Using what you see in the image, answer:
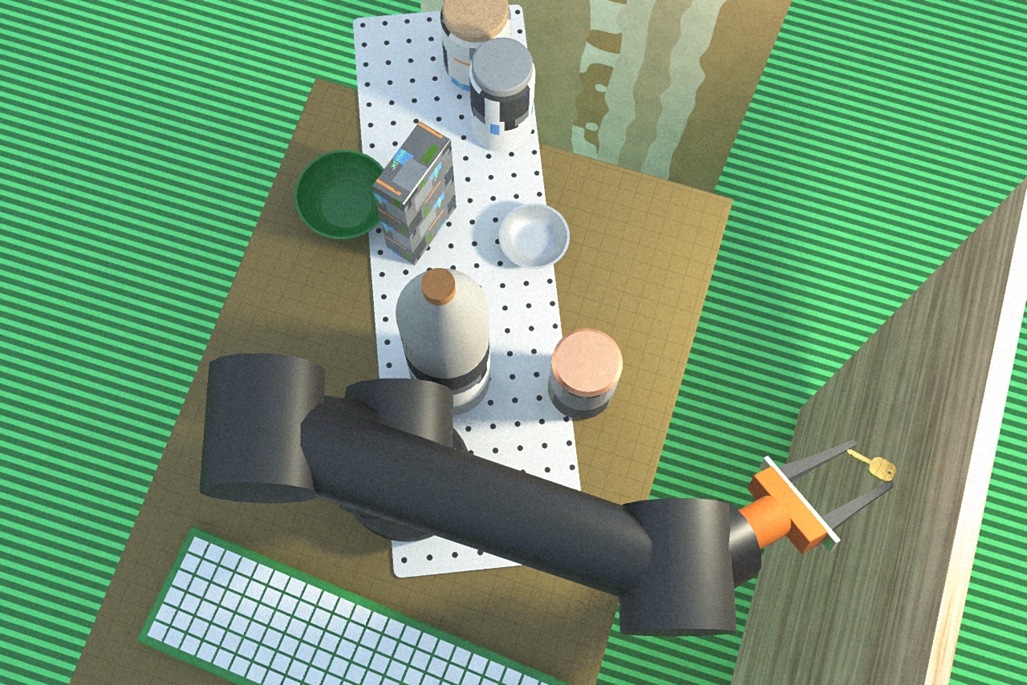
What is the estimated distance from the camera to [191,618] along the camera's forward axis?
128.1 centimetres

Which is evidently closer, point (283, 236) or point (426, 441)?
point (426, 441)

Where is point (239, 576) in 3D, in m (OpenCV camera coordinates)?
(-0.290, 0.248, 1.294)

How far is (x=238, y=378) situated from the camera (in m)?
1.081

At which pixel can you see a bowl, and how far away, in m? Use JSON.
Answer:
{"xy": [338, 194], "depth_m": 1.435}

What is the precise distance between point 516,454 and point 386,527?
0.166 metres

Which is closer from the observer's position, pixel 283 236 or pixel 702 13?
pixel 283 236

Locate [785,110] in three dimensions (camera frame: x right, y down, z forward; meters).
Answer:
(0.516, -0.441, 2.321)

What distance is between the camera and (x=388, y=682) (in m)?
1.264

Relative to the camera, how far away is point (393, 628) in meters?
1.280

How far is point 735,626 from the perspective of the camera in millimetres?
1116

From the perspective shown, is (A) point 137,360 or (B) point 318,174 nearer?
(B) point 318,174

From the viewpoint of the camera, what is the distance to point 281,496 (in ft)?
3.662

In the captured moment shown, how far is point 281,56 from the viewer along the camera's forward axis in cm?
234.2

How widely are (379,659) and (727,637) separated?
923 millimetres

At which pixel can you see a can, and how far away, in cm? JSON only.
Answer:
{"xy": [584, 373], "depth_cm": 126.5}

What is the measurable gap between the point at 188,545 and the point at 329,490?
11.46 inches

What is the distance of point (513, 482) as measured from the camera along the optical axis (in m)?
1.110

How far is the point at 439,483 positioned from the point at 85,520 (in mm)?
1199
